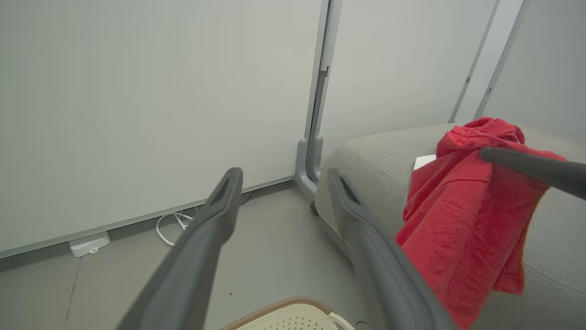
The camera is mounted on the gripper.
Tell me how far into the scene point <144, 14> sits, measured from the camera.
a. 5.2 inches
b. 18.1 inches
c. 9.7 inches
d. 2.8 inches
b
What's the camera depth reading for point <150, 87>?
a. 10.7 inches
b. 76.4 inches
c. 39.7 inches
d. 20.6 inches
d
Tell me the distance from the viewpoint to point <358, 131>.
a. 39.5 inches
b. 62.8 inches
a
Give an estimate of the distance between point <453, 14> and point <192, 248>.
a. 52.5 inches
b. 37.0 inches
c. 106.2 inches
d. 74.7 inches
a
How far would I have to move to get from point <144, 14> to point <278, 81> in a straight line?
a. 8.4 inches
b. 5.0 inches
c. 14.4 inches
c
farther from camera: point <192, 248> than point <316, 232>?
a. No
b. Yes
a
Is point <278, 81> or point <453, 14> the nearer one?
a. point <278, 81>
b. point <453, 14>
a
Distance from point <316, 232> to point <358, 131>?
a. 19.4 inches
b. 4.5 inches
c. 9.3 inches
a
